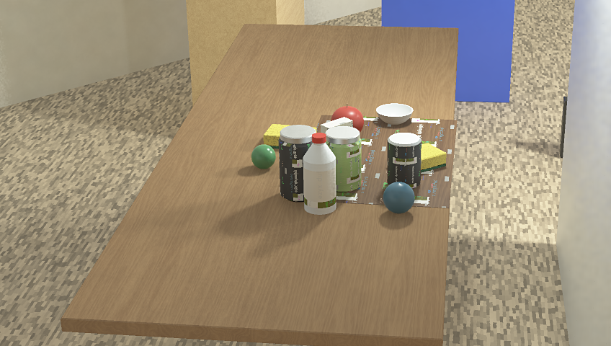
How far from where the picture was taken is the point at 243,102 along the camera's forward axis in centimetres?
305.4

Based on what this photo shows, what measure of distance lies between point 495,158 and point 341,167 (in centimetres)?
216.4

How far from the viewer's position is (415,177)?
2528 millimetres

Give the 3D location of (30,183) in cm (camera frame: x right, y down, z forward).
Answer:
(-105.6, 4.0, 443.4)

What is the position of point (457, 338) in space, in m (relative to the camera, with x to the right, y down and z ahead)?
(0.443, 0.483, 3.374)

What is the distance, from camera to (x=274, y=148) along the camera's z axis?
9.066 feet

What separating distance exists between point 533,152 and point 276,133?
82.27 inches

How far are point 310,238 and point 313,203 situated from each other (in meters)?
0.114

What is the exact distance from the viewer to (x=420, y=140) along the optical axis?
251.4cm

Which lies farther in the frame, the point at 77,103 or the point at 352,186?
the point at 77,103

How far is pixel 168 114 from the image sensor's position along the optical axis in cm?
506.7

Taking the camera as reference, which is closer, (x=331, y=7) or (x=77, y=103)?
(x=77, y=103)

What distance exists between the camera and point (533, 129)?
4.828 meters

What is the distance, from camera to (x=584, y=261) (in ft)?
9.897

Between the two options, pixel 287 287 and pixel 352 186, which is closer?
pixel 287 287

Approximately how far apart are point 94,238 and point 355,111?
1534 mm

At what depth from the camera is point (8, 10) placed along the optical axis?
5.072 metres
